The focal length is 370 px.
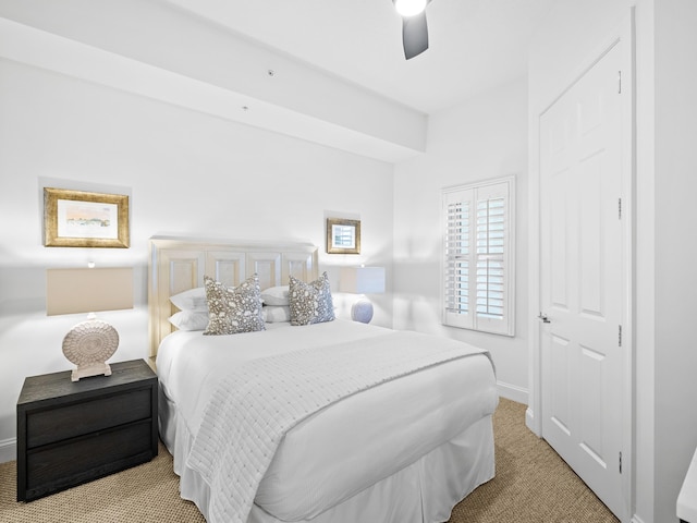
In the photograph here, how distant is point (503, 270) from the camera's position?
11.8 feet

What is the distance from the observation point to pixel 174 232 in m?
3.10

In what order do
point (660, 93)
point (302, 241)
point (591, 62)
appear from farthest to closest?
point (302, 241), point (591, 62), point (660, 93)

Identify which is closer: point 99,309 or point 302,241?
point 99,309

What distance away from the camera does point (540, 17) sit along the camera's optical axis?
2658 millimetres

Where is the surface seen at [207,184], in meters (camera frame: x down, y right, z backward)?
(-0.69, -1.26, -3.29)

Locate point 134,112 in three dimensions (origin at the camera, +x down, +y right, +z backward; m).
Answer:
(-1.17, -1.68, -2.89)

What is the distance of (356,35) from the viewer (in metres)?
2.84

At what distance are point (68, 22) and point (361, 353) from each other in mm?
2613

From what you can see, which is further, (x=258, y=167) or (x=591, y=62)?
(x=258, y=167)

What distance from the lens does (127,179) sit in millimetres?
2861

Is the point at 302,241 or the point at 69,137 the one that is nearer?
the point at 69,137

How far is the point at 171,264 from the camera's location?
302cm

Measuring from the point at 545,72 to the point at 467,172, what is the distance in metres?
1.36

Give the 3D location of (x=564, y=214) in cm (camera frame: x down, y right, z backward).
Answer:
(-31, 140, -237)

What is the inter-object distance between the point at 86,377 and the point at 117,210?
1212mm

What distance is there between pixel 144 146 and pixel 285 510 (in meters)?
2.82

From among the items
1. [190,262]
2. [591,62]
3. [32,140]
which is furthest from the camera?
[190,262]

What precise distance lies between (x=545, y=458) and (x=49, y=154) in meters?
3.95

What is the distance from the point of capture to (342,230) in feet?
14.1

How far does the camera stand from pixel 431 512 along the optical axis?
71.6 inches

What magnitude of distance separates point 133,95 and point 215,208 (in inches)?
41.5

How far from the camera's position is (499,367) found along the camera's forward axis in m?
3.71
